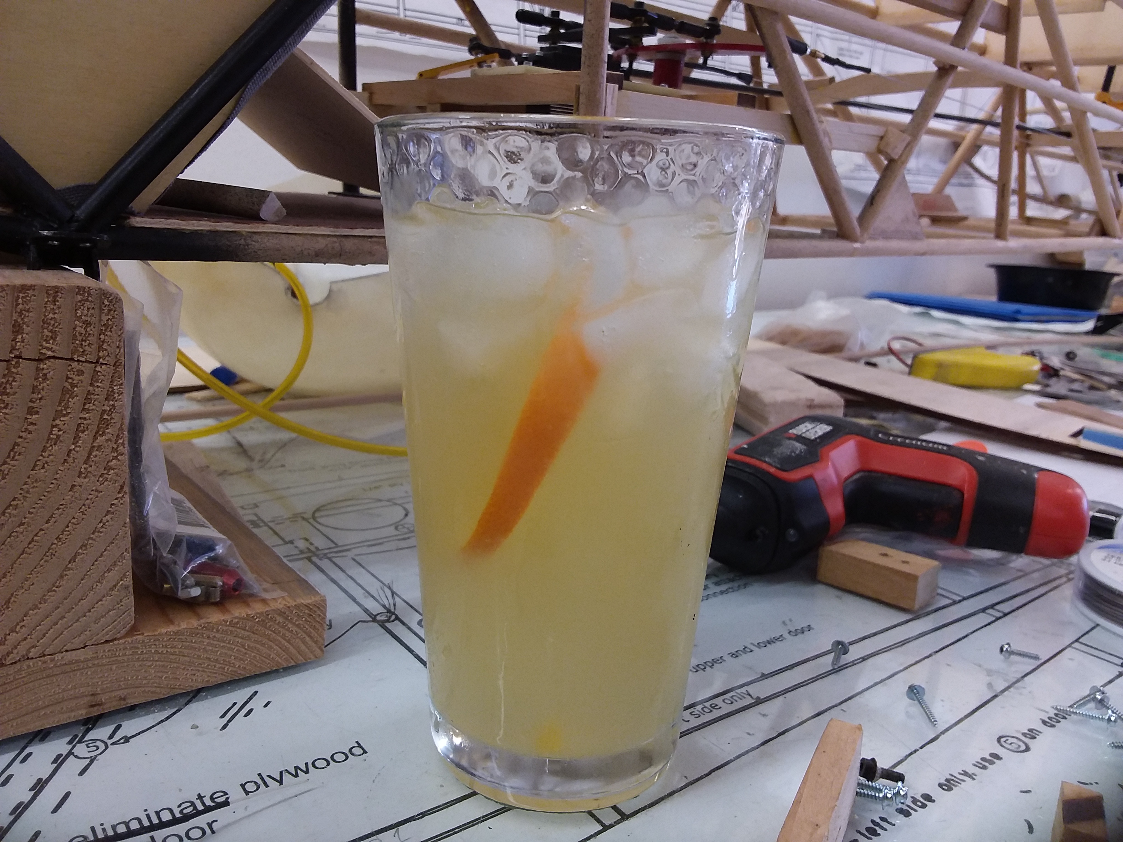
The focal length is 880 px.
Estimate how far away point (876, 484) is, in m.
0.34
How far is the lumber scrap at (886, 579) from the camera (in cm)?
33.5
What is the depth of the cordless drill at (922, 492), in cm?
36.0
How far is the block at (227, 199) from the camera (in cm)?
33.1
